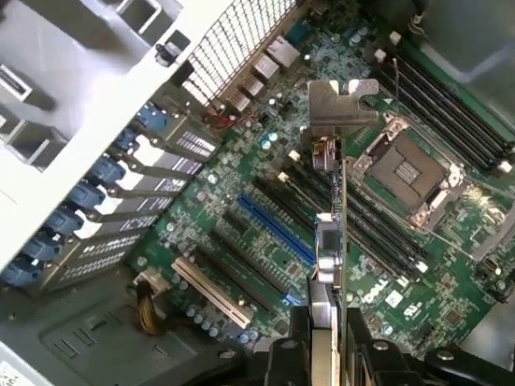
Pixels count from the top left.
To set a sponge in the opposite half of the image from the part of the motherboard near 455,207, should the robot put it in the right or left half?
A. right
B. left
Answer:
B
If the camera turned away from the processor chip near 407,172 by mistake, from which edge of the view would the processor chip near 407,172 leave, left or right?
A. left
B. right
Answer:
B
